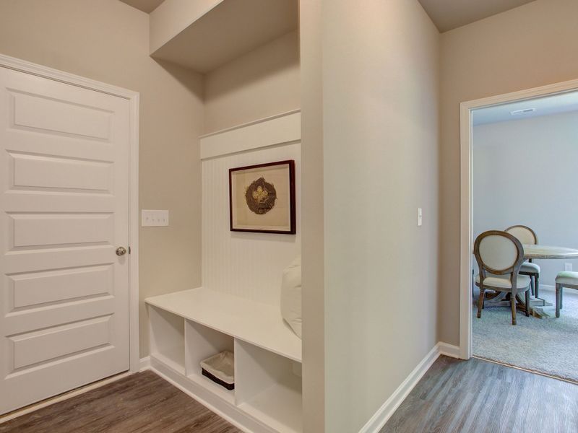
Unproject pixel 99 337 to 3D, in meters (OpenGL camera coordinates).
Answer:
(-1.30, -0.83, -2.17)

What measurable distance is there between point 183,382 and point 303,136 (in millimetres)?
1808

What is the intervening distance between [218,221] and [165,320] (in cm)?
88

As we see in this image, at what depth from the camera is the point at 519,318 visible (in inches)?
135

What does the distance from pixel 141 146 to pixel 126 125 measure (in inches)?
6.8

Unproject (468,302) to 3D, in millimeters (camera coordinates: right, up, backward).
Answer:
(1408, -671, -2484)

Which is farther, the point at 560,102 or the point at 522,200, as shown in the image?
the point at 522,200

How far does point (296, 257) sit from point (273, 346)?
578 millimetres

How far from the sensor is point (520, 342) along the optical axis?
9.20 ft

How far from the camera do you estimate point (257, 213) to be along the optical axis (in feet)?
7.68

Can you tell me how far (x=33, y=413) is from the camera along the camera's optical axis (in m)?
1.85

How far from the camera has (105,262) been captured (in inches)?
86.4

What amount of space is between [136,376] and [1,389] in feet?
2.43

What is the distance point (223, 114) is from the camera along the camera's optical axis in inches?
105

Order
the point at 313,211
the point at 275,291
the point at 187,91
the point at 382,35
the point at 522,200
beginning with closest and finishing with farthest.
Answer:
the point at 313,211
the point at 382,35
the point at 275,291
the point at 187,91
the point at 522,200

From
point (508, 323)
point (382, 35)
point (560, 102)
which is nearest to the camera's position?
point (382, 35)

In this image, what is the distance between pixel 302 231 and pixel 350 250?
10.9 inches

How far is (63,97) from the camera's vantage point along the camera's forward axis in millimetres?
2006

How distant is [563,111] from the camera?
443 centimetres

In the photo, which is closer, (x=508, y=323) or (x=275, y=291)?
(x=275, y=291)

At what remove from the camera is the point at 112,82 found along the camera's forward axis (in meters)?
2.22

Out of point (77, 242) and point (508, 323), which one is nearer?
point (77, 242)

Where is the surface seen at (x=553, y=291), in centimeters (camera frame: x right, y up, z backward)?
(382, -108, -457)
